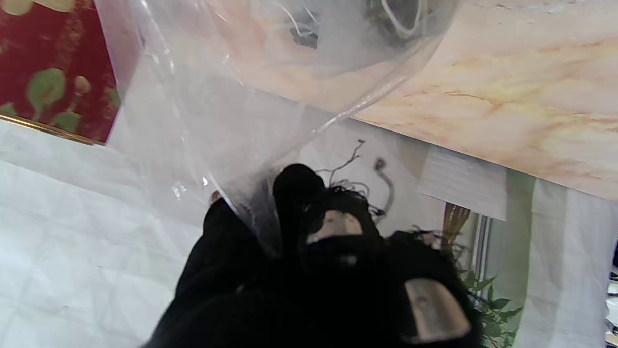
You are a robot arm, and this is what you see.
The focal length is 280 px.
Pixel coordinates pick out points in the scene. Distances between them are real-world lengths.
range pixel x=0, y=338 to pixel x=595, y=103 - 29.6 inches
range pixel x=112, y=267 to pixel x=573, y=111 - 23.5 inches
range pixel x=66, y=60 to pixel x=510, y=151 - 21.4 inches
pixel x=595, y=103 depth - 10.0 inches
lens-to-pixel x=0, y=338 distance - 14.1 inches
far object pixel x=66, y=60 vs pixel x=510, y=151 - pixel x=510, y=151
